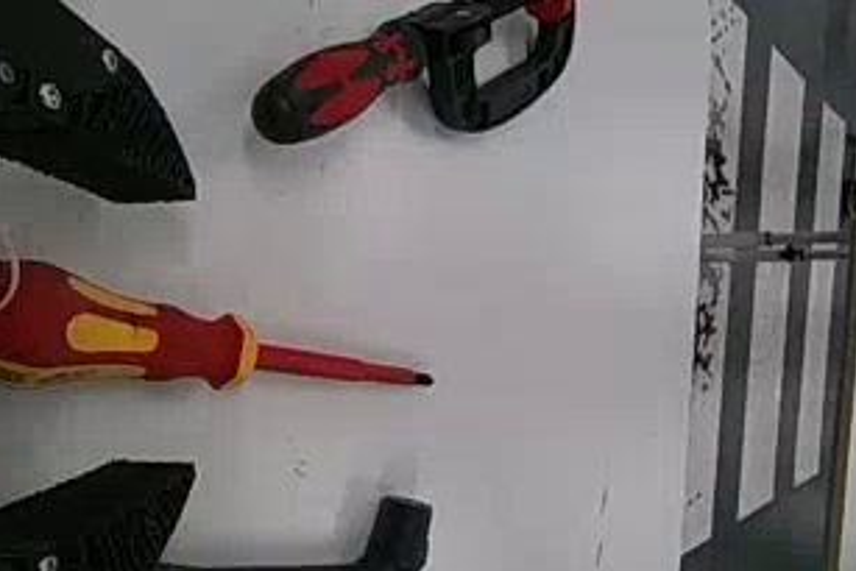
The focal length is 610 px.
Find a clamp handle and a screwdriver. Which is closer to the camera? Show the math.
Clamp handle: pixel (330, 87), depth ~ 19.8 cm
Screwdriver: pixel (68, 332), depth ~ 15.5 cm
Depths: 15.5 < 19.8
Answer: screwdriver
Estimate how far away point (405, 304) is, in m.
0.274
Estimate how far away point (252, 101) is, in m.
0.197
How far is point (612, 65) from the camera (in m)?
0.383
